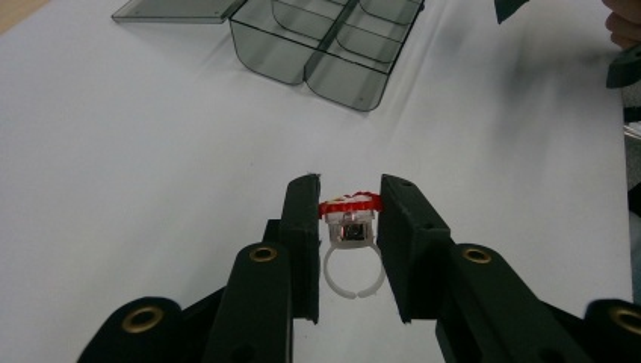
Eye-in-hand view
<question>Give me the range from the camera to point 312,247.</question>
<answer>7.5 cm.</answer>
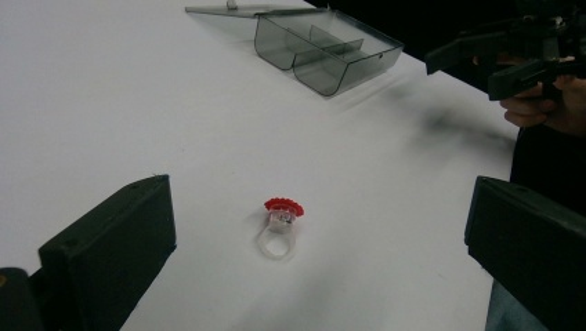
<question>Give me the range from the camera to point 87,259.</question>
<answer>5.5 cm.</answer>
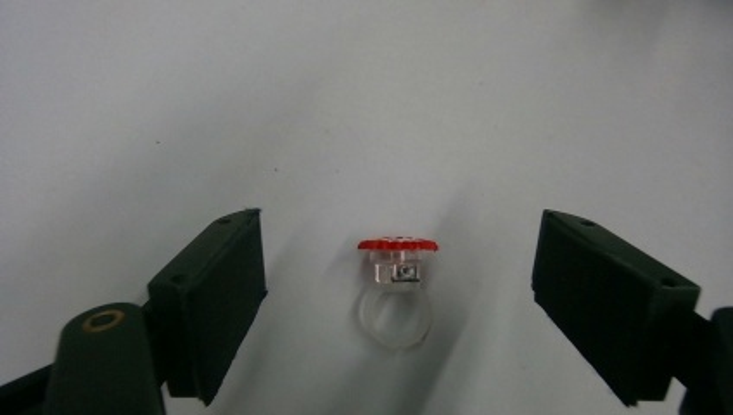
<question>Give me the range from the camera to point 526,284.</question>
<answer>13.7 cm.</answer>
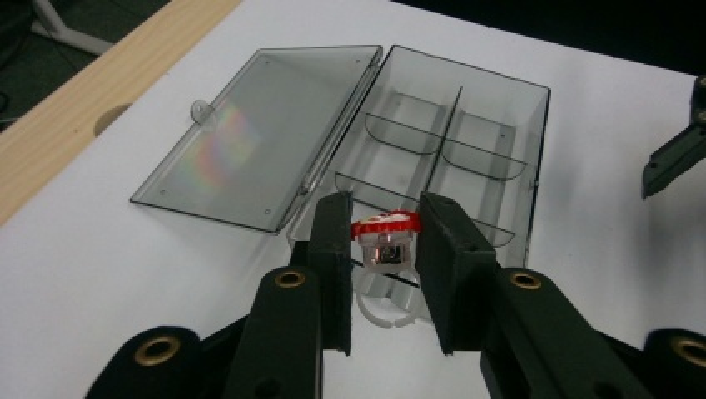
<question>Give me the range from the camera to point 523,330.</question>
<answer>5.8 cm.</answer>
